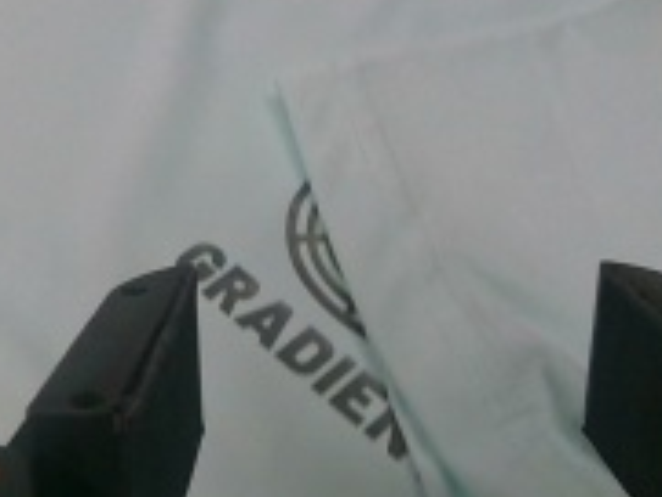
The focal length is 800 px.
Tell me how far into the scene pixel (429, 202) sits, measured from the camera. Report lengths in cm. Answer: Maybe 16.3 centimeters.
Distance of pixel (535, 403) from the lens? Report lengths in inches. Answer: 5.6 inches from the camera.
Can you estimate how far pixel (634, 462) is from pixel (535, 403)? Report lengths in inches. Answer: My estimate is 2.2 inches.
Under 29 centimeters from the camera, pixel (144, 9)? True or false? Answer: True.
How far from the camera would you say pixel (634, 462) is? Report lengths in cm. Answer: 8.6 centimeters.
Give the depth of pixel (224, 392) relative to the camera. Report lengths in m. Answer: 0.143 meters, roughly.
